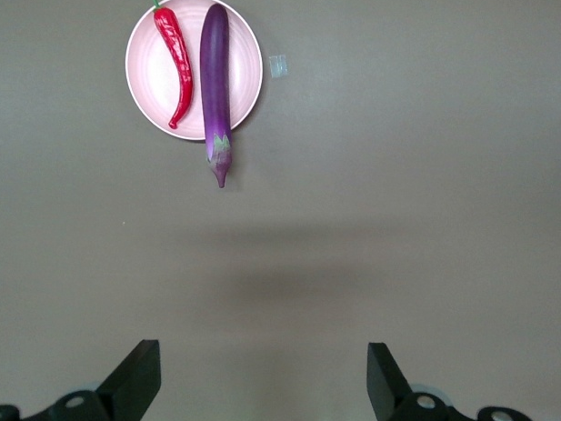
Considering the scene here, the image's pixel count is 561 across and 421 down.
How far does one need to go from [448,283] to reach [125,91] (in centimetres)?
59.7

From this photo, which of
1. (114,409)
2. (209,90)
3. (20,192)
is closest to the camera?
(114,409)

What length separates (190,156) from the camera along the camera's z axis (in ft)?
1.82

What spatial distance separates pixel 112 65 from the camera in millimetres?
538

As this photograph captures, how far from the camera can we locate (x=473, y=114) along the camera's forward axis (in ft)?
1.71

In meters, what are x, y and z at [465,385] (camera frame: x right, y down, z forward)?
(0.322, 0.305, 0.596)

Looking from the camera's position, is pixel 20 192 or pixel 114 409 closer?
pixel 114 409

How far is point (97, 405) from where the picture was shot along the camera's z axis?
0.10 m

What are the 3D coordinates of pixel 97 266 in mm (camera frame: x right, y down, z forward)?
(-308, 95, 596)

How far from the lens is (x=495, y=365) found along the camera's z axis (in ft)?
1.93

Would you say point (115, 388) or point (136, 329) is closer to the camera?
point (115, 388)

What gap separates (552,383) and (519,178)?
36.4cm

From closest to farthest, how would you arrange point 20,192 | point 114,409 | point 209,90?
point 114,409, point 209,90, point 20,192

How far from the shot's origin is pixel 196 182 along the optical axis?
562 millimetres

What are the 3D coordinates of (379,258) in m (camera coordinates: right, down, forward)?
(0.161, 0.078, 0.568)

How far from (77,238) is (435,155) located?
59.3 centimetres

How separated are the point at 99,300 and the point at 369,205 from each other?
48.4cm

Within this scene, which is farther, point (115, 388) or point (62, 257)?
point (62, 257)

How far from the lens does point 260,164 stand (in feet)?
1.81

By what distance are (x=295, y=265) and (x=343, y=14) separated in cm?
38.5

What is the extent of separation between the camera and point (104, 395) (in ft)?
0.37

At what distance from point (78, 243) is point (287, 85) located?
16.83 inches

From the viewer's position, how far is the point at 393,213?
1.818 feet
